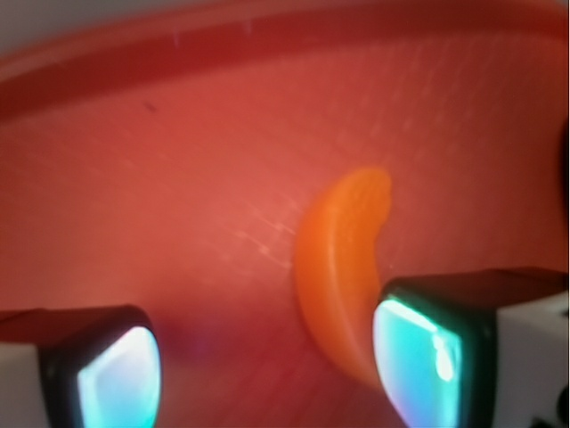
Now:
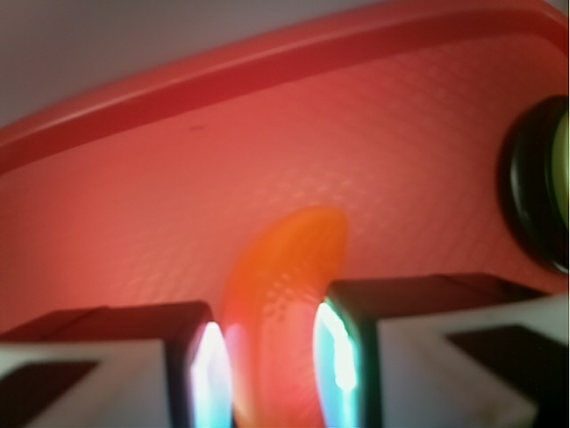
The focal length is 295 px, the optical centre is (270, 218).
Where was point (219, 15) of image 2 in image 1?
out of view
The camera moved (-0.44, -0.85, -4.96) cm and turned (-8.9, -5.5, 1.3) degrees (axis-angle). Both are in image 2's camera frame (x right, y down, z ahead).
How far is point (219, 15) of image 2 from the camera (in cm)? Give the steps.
Match in image 1: out of view, so can't triangulate
Depth ≈ 14.2 cm
